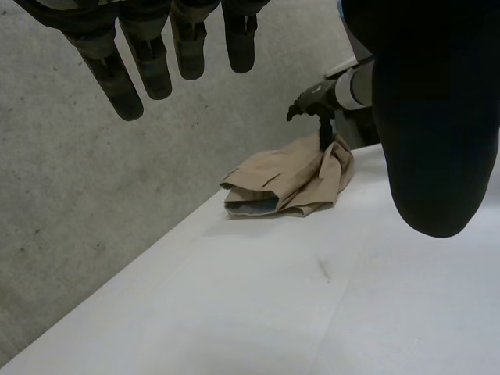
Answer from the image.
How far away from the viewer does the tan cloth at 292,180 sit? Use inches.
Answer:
About 22 in.
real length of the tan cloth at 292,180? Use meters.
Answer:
About 0.27 m, I think.
